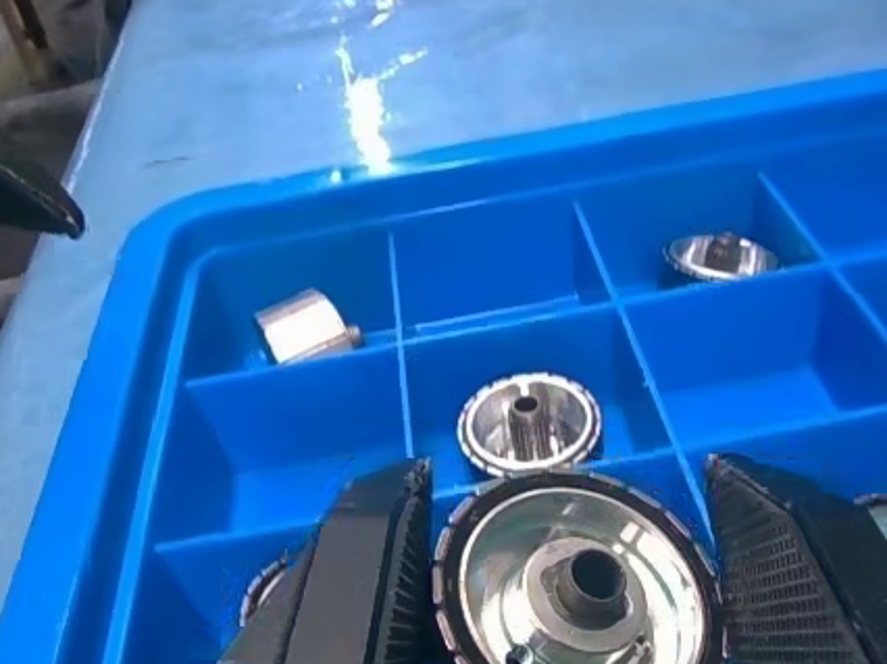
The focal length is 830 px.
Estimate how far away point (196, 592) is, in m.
0.171
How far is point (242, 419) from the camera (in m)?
0.212
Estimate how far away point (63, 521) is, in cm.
15.0
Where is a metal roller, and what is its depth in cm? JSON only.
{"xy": [577, 606], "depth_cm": 8.6}
